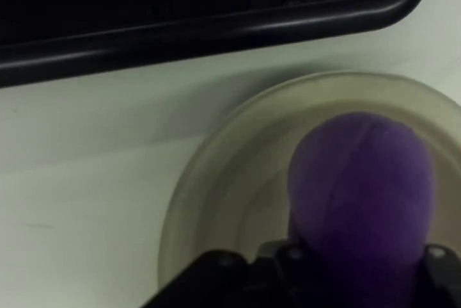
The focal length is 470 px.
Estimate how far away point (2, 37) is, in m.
0.20
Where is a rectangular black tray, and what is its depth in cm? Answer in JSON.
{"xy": [162, 43], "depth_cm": 18.1}
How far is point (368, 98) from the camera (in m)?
0.19
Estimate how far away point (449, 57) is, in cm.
23.6
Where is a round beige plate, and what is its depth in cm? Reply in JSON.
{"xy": [236, 200], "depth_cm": 20.0}
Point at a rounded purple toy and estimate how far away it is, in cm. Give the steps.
Pixel: (361, 180)
Edges: (289, 201), (426, 236)
Size in the image = √((426 - 289)² + (236 - 201)²) = 141 px
Physical size ≈ 4.0 cm
Distance from the camera = focal length × physical size / size in the image = 470 × 4.0 / 141 = 13.3 cm
